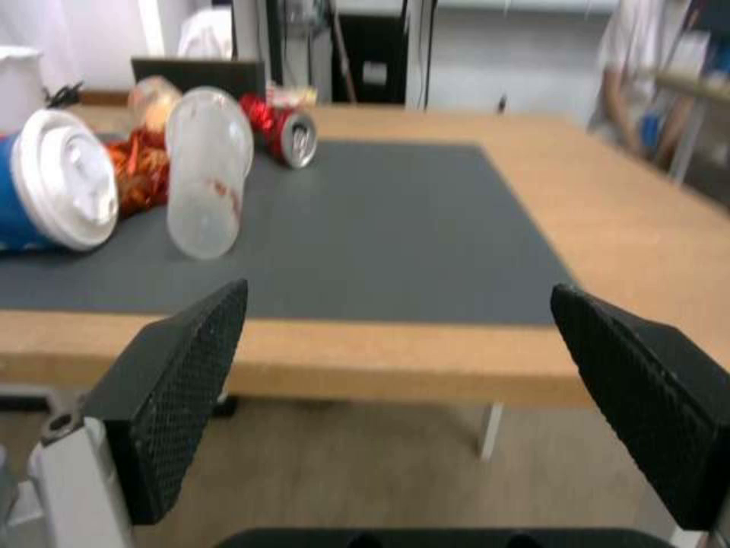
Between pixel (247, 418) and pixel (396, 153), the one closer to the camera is pixel (396, 153).
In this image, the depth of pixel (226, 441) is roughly 1095 mm.
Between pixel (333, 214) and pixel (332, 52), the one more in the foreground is pixel (333, 214).
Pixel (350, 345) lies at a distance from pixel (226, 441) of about 1006 mm.
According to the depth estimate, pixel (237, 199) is 323 mm from the camera.
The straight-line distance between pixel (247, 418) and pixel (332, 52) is 2096 mm.
